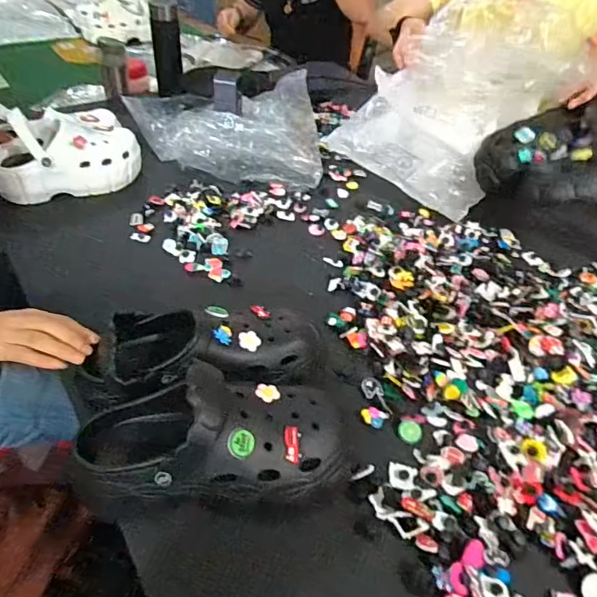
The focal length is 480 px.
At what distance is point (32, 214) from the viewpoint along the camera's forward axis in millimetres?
815

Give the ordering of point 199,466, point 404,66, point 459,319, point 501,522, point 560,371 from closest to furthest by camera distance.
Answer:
point 199,466 < point 501,522 < point 560,371 < point 459,319 < point 404,66

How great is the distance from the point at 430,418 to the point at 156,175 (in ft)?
2.18

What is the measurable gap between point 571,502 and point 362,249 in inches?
17.47

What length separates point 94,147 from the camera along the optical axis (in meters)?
0.84

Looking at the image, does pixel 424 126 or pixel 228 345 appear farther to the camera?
pixel 424 126

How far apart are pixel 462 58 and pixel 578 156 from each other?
277mm

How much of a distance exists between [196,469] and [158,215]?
1.697ft

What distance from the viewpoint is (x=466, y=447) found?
1.738ft

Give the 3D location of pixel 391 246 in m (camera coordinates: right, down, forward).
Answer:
(0.147, -0.082, 0.773)

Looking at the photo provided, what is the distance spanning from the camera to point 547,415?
579mm

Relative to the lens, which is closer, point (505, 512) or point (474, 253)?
point (505, 512)

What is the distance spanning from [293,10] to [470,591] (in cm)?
176.8

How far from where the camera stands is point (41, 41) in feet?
5.11

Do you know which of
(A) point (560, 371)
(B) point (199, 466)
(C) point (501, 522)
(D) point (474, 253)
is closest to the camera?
(B) point (199, 466)

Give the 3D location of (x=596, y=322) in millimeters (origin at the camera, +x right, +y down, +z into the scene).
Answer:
(419, 34, 693)

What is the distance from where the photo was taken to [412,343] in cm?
64.6

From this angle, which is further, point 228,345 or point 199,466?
point 228,345

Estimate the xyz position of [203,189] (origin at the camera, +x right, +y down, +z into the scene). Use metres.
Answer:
(-0.175, -0.199, 0.883)

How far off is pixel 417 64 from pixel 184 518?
0.85 meters

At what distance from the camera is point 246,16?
1722mm

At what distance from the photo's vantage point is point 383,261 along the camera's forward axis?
757 millimetres

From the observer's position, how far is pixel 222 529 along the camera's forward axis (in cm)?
44.1
